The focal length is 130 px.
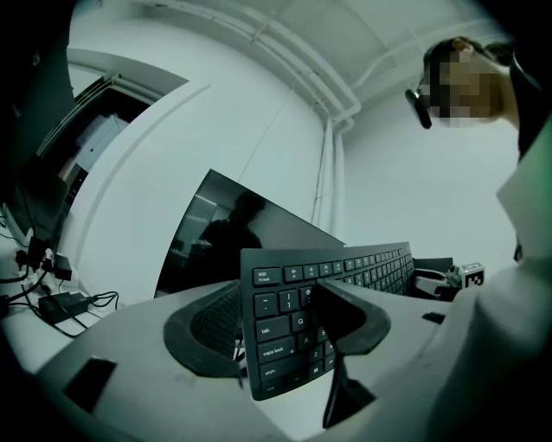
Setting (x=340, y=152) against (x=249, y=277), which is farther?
(x=340, y=152)

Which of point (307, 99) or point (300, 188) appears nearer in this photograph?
point (300, 188)

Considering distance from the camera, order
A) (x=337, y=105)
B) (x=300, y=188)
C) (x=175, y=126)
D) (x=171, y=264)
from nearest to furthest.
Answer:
(x=171, y=264), (x=175, y=126), (x=300, y=188), (x=337, y=105)

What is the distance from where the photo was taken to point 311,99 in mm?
1156

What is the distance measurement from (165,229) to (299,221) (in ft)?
1.524

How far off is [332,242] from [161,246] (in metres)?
0.636

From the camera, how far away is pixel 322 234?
47.2 cm

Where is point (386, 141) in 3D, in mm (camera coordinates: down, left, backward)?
(-867, -1197, -1021)

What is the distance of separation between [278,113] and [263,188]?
0.688m

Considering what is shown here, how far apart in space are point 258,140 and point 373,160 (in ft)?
3.969

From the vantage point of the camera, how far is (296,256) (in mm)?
99

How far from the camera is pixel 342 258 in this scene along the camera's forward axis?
108 millimetres

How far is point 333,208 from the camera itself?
0.979 meters

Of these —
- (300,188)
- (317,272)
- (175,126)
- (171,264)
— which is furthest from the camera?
(300,188)

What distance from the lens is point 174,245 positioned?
22.7cm

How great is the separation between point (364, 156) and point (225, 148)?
4.768 ft

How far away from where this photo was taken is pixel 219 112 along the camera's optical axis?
1.823 ft

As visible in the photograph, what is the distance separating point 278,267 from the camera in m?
0.093

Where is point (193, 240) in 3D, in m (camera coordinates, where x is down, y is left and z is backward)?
(0.043, 0.175, -0.250)

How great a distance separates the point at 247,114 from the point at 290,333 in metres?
0.962

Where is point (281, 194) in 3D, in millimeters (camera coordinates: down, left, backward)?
(-150, -31, -717)

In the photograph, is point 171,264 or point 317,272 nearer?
point 317,272

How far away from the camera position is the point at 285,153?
793mm
